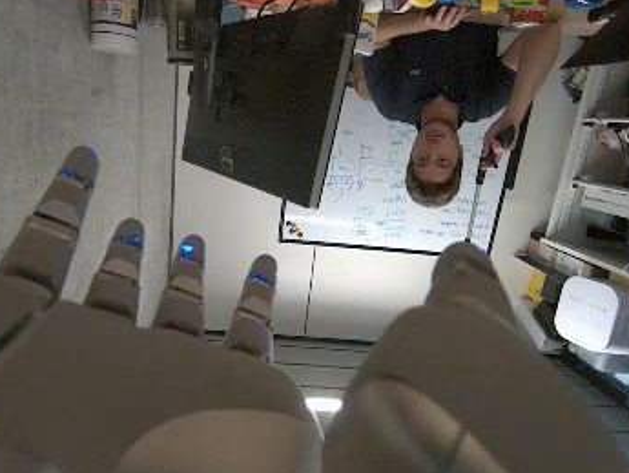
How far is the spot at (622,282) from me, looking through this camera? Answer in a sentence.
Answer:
The depth is 2.04m.
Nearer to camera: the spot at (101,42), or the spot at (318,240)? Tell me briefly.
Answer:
The spot at (101,42), by the look of it.
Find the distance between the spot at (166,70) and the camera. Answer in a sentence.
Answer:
Its depth is about 1.94m.
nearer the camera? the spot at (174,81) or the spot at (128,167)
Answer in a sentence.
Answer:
Pretty sure it's the spot at (128,167).
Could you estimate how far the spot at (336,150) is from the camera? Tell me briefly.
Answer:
Roughly 2.07m.
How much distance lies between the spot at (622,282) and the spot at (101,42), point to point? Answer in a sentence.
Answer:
I'd say 2.28m.
